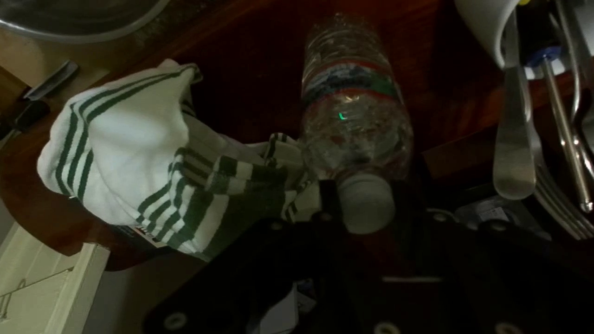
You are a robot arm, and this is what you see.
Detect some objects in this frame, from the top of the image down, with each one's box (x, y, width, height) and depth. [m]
- screwdriver: [517, 0, 76, 212], 0.229 m
- metal fork: [555, 0, 39, 182], 0.232 m
- metal butter knife: [493, 10, 43, 190], 0.214 m
- striped dish towel: [38, 60, 282, 200], 0.265 m
- metal fork: [520, 75, 74, 165], 0.222 m

